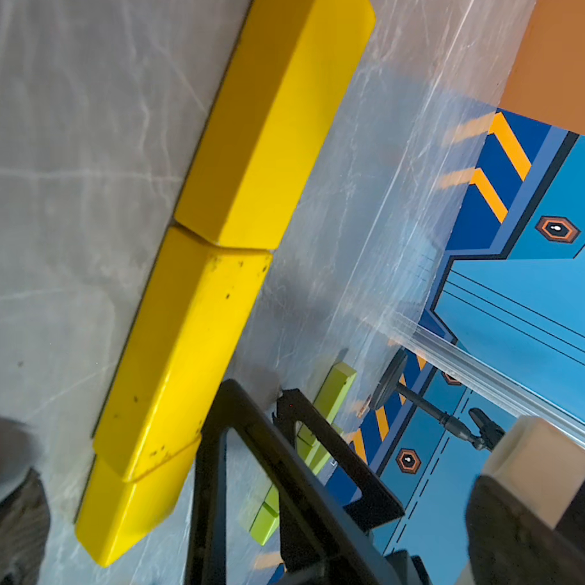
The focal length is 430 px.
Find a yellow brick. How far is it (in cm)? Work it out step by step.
Location: (205, 284)
Endpoints: (124, 479), (218, 248)
Apparent span = √((218 - 124)² + (479 - 248)²) = 249 px
True span ≈ 6.0 cm
Distance from the camera = focal length · true span / apparent span = 430 · 6.0 / 249 = 10.4 cm
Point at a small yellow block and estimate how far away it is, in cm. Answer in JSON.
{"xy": [123, 508], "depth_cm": 11.2}
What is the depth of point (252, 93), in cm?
8.8
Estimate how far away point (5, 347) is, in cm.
7.7
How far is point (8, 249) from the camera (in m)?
0.069
